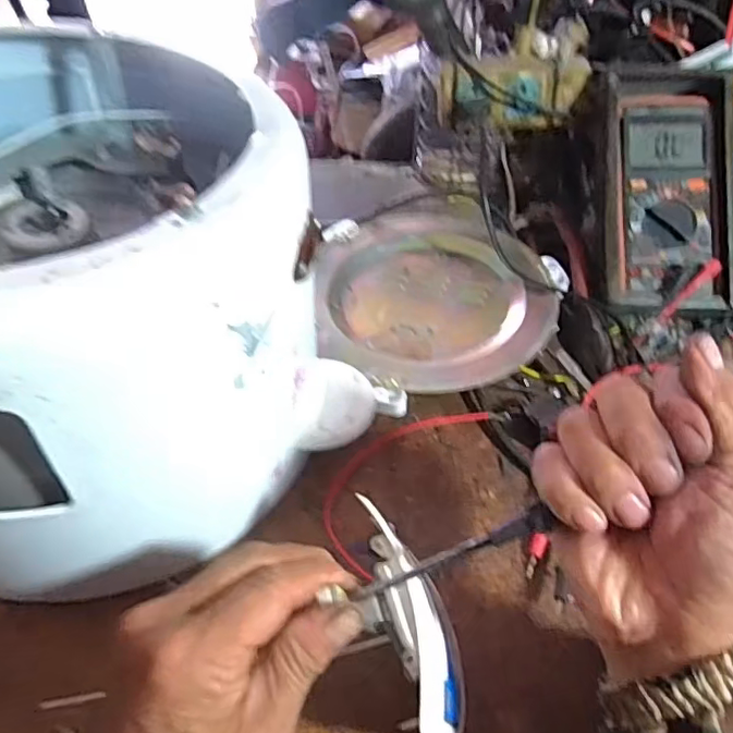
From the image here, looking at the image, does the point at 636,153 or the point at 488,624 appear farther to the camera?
the point at 636,153

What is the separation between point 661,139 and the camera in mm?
504

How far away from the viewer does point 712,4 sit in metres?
0.608

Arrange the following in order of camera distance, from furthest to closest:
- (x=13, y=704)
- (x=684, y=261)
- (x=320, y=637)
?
(x=684, y=261), (x=13, y=704), (x=320, y=637)

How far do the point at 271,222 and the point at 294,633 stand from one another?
175mm

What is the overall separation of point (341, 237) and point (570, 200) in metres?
0.242

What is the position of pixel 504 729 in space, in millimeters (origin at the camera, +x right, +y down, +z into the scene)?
(72, 186, 313)

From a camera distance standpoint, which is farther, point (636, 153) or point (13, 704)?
point (636, 153)

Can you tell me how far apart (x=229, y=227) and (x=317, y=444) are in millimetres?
171

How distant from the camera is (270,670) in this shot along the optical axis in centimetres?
25.0

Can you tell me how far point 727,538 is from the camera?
214 mm

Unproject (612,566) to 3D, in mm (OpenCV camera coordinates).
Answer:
(99, 80, 239)

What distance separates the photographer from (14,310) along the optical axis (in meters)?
0.219

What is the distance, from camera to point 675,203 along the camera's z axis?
1.617ft

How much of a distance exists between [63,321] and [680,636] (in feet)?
0.829

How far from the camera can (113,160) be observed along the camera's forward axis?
385mm

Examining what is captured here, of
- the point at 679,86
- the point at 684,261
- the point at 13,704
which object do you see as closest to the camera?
the point at 13,704

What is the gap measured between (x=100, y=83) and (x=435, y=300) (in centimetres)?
27.5

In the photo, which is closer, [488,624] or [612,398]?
[612,398]

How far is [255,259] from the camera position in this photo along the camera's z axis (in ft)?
0.897

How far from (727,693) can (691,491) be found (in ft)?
0.244

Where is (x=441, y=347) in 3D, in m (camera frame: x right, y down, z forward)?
(0.059, -0.014, 0.472)

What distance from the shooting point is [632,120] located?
0.507 m
